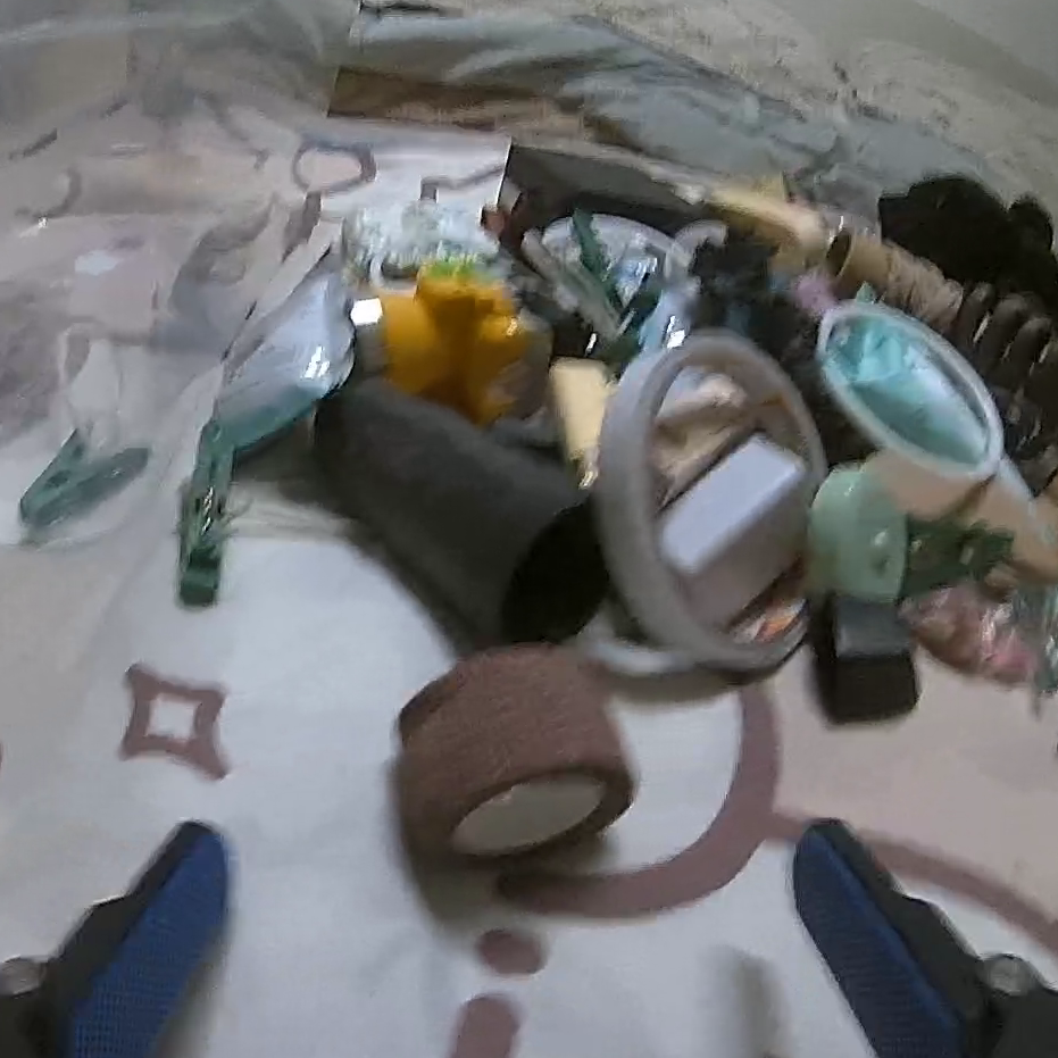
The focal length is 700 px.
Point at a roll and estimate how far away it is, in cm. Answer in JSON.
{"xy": [514, 754], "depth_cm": 11.3}
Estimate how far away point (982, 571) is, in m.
0.179
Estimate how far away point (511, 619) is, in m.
0.167
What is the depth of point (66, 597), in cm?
16.2
